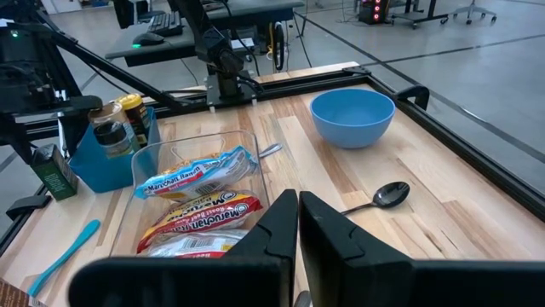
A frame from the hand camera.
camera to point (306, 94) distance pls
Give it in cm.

72.9 centimeters

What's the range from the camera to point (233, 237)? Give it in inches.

11.5 inches

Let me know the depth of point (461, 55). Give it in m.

3.222 meters

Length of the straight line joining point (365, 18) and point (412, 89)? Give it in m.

4.624 meters

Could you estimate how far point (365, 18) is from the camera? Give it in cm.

454.4 centimeters

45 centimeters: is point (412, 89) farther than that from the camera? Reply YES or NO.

YES

